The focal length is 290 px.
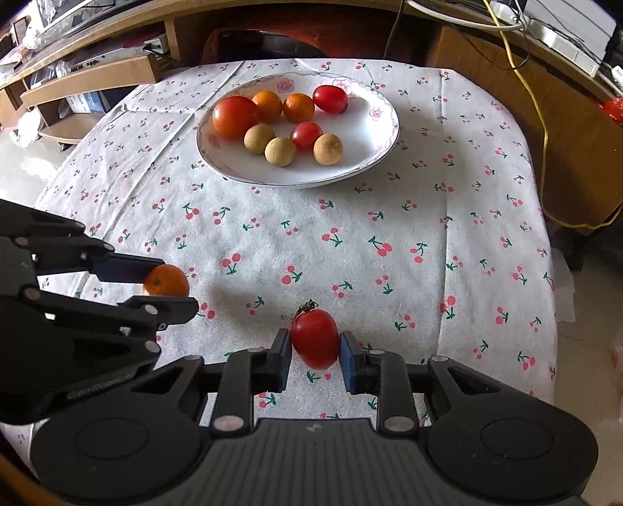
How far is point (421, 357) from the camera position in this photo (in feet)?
0.57

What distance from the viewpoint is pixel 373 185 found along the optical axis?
0.24 m

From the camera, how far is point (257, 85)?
268 millimetres

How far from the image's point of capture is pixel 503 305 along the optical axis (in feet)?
0.61

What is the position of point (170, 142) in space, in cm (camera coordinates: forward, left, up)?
(27.4, 16.0, 14.4)

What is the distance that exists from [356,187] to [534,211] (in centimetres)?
18.1

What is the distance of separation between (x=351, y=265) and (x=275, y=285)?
5.5cm

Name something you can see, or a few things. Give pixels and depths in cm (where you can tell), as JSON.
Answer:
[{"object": "red cherry tomato", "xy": [315, 334], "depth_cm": 14.0}, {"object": "yellow cable", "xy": [541, 116]}, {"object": "white flowered plate", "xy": [373, 132], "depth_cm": 24.7}]

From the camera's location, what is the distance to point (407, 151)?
10.07 inches

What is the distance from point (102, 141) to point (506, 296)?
19.17 inches

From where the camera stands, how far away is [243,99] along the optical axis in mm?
226

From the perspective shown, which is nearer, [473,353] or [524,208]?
[473,353]

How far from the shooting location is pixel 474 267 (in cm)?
20.0

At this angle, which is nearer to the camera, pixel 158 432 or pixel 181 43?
pixel 158 432

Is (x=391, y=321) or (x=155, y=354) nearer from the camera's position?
(x=155, y=354)

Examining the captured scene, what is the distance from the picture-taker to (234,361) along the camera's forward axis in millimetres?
90

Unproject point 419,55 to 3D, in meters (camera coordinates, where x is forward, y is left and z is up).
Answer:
(0.401, -0.197, 0.398)

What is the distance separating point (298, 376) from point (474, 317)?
12.8 cm
